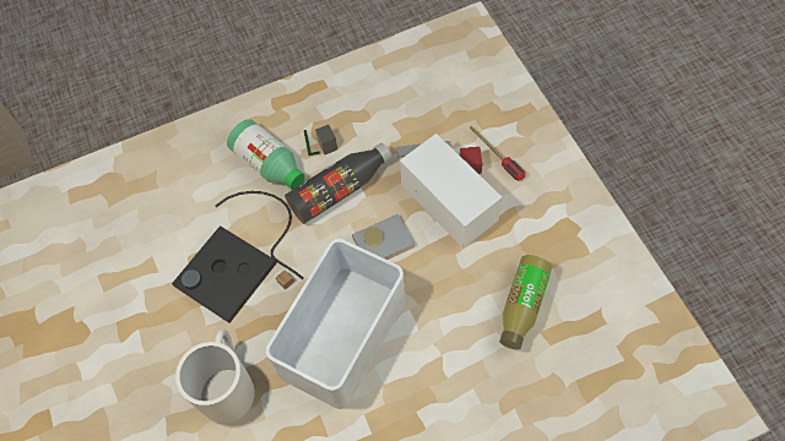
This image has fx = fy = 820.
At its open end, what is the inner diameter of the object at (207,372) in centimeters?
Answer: 7.0
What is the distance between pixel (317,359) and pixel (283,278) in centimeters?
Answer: 12.5
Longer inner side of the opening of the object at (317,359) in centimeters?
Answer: 17.8
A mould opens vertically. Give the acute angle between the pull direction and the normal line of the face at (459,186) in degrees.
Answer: 0
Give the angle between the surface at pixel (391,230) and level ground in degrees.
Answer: 0
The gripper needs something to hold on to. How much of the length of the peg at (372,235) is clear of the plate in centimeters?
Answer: 0.8
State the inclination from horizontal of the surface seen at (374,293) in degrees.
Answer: 0
